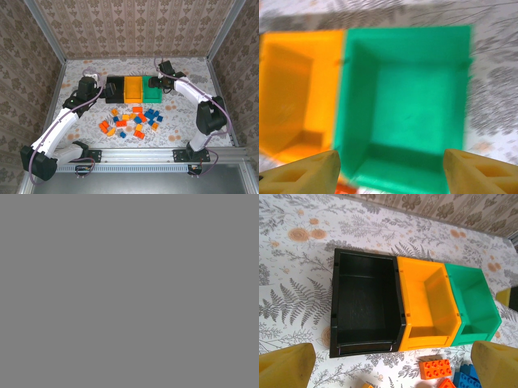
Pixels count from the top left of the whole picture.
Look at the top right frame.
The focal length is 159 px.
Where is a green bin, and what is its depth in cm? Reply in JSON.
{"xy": [358, 105], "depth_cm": 18.1}
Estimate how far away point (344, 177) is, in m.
0.171
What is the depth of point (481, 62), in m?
0.194
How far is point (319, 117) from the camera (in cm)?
25.3
